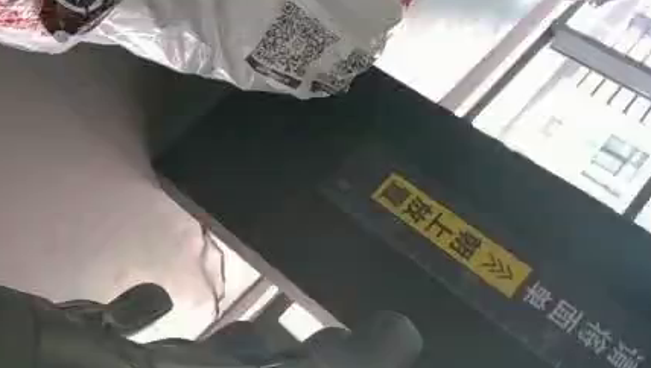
The z-distance from the camera to the spot at (437,274) is thirty-four centimetres.
The spot at (627,339) sits thirty-two centimetres from the camera.
As the crow flies, the spot at (66,134) to the spot at (627,339) is twenty-eight centimetres.
Along the camera's viewing axis, the spot at (492,279) is thirty-three centimetres out.
